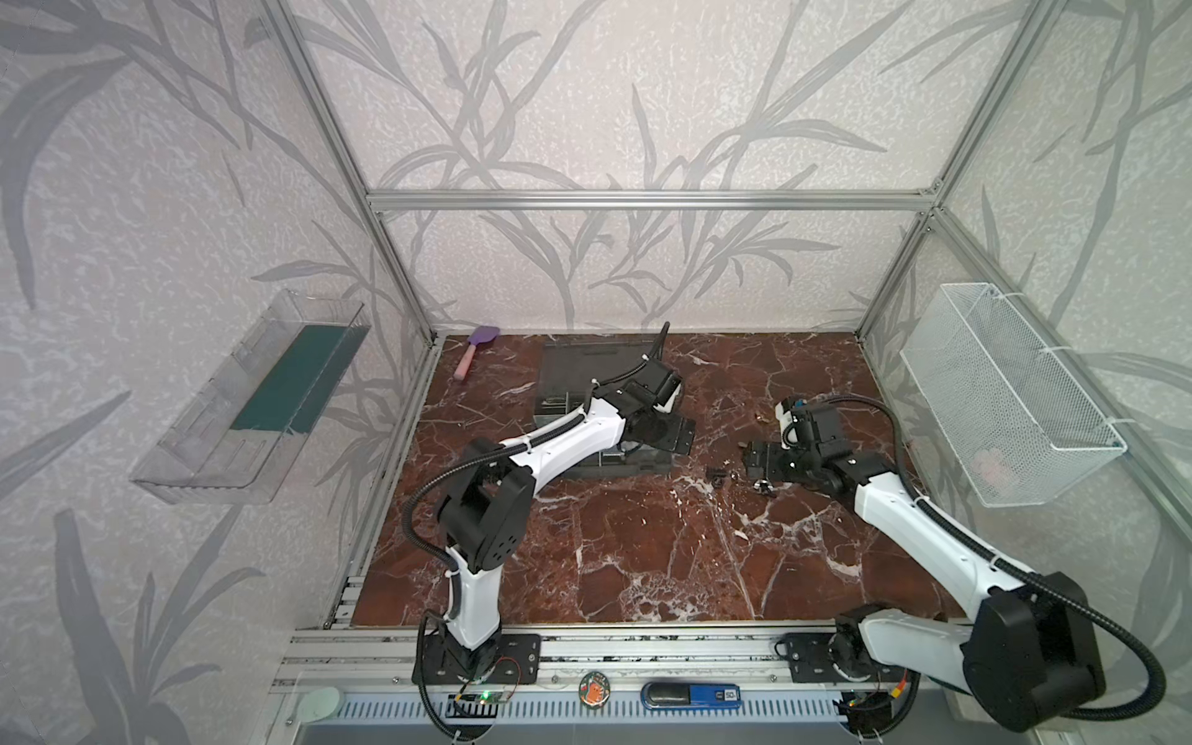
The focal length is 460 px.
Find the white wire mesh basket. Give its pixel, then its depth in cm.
(1008, 441), 78.7 cm
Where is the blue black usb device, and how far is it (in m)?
(660, 694), 0.673 m
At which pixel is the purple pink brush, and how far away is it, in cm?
(484, 333), 125.5 cm
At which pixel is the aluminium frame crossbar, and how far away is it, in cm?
(886, 201), 96.5 cm
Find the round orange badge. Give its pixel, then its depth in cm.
(595, 687), 72.2 cm
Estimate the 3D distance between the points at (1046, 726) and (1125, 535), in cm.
30.3
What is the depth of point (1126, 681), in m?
0.62
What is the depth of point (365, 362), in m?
1.00
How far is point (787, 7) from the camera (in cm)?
73.7
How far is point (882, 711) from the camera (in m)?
0.71
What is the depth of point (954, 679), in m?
0.49
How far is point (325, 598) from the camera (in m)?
0.85
